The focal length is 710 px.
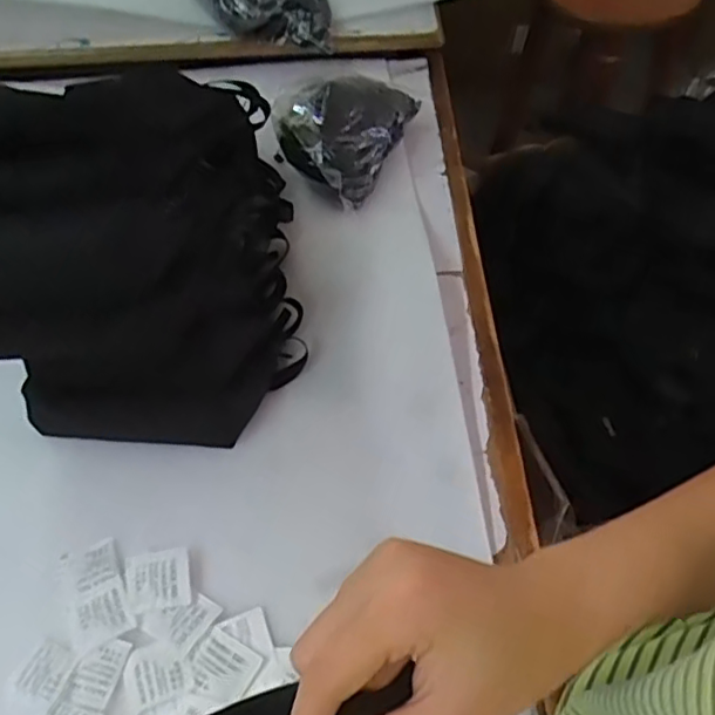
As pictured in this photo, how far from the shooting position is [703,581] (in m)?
0.323

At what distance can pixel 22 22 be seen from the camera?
30.09 inches

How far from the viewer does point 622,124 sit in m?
0.919

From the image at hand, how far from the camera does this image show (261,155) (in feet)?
2.340

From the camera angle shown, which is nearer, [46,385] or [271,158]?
[46,385]

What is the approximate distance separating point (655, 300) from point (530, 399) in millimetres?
200

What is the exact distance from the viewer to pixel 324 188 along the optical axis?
66.9cm

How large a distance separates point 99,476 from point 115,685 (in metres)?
0.149

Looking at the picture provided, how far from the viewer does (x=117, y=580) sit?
479 mm

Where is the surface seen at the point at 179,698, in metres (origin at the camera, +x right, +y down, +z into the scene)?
(-0.110, 0.210, 0.438)

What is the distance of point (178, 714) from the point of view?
0.432 meters

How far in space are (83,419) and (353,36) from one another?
1.705 feet

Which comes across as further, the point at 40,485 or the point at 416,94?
the point at 416,94

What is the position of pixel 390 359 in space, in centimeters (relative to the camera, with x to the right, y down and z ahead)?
(2.7, 0.1, 57.2)

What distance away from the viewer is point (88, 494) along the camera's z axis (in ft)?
1.720

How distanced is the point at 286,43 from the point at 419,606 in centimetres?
69.3

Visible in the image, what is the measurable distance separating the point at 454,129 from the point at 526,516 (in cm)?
42.9

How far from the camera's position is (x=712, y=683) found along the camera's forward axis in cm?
23.4

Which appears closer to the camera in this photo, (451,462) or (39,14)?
(451,462)

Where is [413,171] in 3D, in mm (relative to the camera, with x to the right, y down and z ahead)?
(56, -186, 712)

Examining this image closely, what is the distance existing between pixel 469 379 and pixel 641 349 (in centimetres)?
43.4

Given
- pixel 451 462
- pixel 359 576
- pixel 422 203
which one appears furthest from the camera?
pixel 422 203

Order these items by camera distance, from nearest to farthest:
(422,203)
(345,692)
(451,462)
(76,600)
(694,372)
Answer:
(345,692)
(76,600)
(451,462)
(422,203)
(694,372)
